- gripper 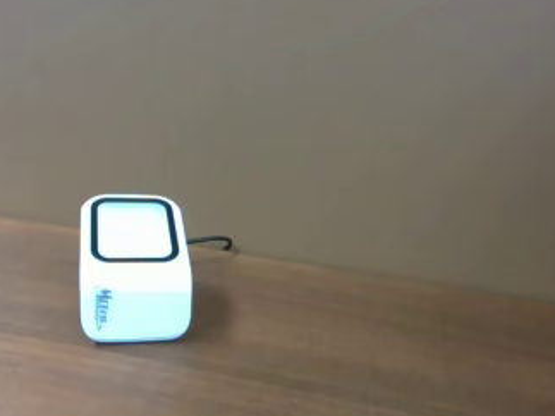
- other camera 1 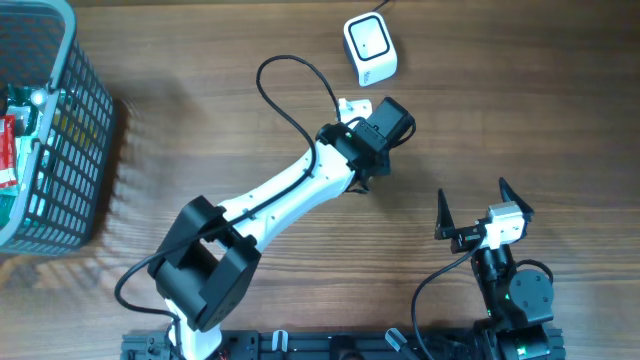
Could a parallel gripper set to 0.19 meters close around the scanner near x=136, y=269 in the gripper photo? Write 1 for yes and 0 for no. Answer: 1
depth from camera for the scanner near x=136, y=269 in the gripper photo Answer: 0.447 meters.
